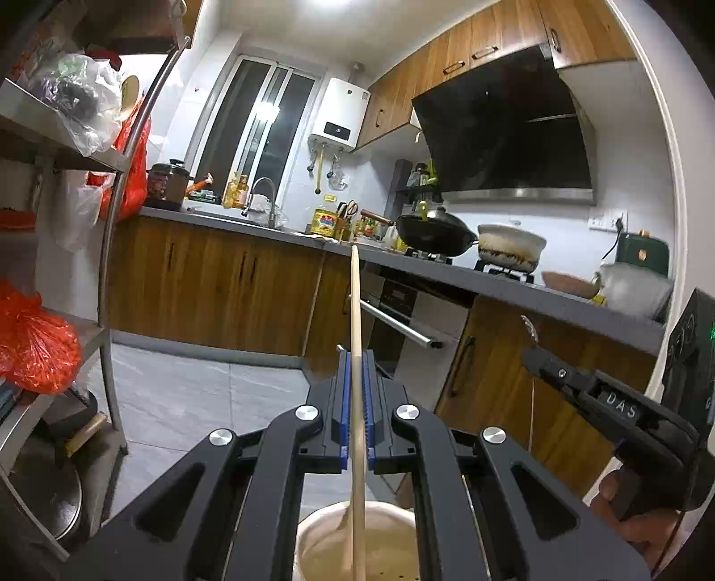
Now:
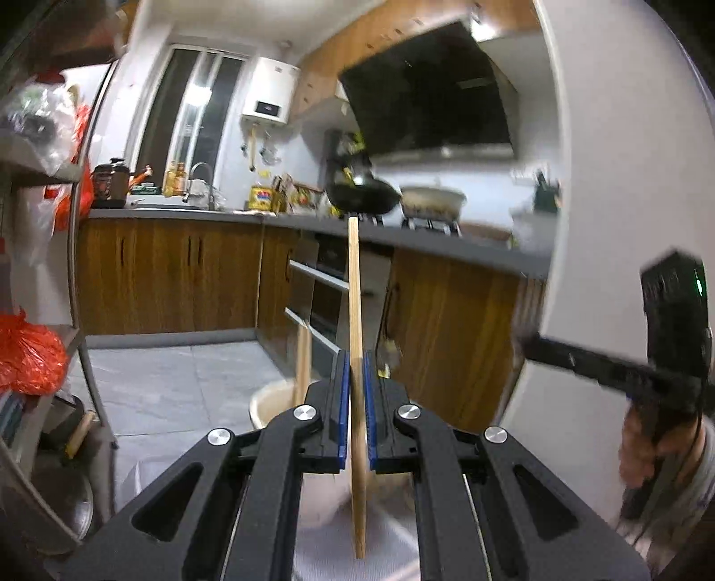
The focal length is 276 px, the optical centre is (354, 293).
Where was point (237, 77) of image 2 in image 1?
[307, 96]
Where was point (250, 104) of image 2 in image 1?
[320, 124]
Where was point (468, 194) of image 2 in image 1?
[548, 239]
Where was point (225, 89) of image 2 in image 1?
[294, 108]
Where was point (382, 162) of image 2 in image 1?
[453, 198]
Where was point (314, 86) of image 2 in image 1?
[386, 111]
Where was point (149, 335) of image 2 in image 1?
[186, 344]
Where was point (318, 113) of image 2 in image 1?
[389, 140]
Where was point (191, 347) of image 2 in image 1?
[229, 365]
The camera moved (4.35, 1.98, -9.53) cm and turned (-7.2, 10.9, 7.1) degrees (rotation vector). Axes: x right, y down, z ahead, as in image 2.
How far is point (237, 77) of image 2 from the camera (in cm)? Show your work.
Same point in image 1: (307, 96)
Lens distortion: too large to triangulate
Depth by eye: about 161.5 cm
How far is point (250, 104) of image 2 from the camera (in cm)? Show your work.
Same point in image 1: (320, 124)
Lens distortion: too large to triangulate
Depth by eye: about 153.6 cm
